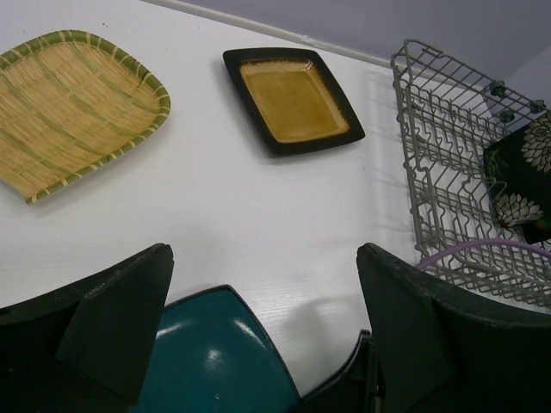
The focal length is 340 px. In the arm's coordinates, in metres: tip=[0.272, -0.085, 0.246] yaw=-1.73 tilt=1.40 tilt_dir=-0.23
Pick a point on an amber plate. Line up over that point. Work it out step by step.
Amber plate: at (294, 97)
Spot straight below the gripper: (186, 326)
Gap right in the picture ≈ 0.127 m
Gap up in the picture ≈ 0.362 m
Picture right, in the arm's axes = (cos(yaw), sin(yaw)) = (cos(-1.73), sin(-1.73)) = (-0.159, -0.987)
Picture up, in the arm's axes = (-sin(yaw), cos(yaw)) = (0.987, -0.159)
Move = gap right × picture right + gap up × picture up = 0.127 × (-0.159, -0.987) + 0.362 × (0.987, -0.159) = (0.337, -0.183) m
Target = tip + move = (0.272, -0.085) + (0.337, -0.183) = (0.609, -0.268) m
Length of the move = √(0.337² + (-0.183)²) = 0.383 m
Lined up before the move (within 0.02 m)? 0.383 ≥ 0.02, so no
